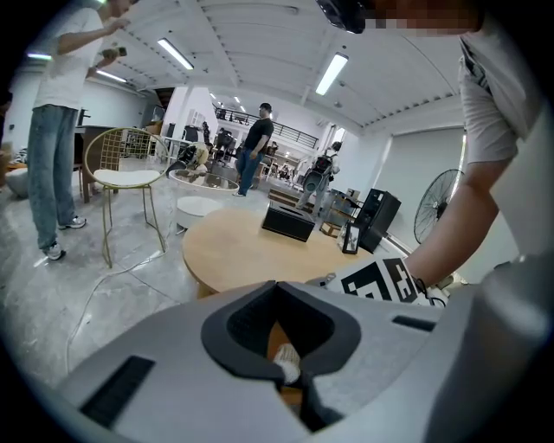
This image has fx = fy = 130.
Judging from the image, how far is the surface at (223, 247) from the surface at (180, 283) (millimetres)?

565 millimetres

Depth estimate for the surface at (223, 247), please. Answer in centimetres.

35.0 centimetres

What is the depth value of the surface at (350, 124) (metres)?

3.013 metres

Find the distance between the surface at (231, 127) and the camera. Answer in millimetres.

4939 millimetres

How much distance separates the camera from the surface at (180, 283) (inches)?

24.2 inches

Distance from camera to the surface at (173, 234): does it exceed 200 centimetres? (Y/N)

N

